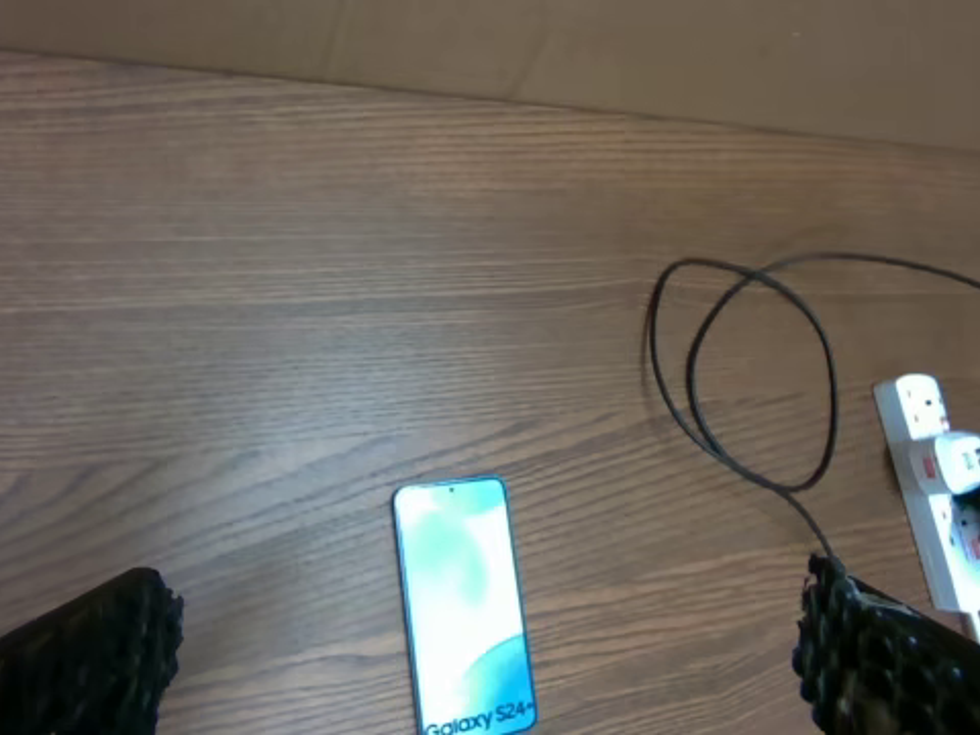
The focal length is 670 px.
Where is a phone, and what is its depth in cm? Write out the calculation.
Location: (474, 684)
Edge pixels: (407, 615), (519, 602)
Apparent size = sqrt((519 - 407)^2 + (615 - 602)^2) = 113 px
True size: about 7.2 cm
Distance = focal length * true size / apparent size = 670 * 7.2 / 113 = 42.7 cm
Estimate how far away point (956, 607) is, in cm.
56.4
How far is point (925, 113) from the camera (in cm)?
66.9
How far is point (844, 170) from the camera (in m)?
0.677
